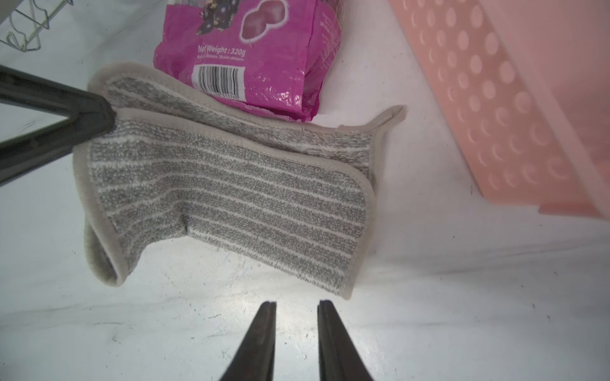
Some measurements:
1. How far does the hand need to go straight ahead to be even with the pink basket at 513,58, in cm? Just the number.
3.8
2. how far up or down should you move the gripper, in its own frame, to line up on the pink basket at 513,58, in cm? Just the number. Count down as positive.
-9.4
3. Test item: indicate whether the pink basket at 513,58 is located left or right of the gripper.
right
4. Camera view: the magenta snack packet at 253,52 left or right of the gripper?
left
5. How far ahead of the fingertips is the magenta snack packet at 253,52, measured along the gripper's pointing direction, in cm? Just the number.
11.6
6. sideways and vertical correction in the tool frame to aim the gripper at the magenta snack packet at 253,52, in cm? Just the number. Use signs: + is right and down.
-3.5, -10.2
